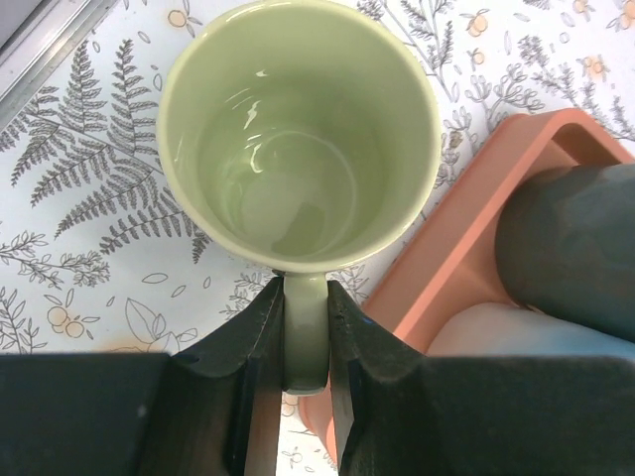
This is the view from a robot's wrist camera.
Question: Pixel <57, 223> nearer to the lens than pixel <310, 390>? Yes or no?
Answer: No

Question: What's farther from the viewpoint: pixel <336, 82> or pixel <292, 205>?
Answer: Looks like pixel <292, 205>.

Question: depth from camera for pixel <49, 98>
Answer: About 18.6 cm.

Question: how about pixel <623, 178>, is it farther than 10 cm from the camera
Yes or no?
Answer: Yes

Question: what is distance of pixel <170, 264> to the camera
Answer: Depth: 20.2 cm.

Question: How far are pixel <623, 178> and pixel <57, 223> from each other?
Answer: Best guess: 26.3 cm.

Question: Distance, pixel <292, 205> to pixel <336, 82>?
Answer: 5.6 cm or so.

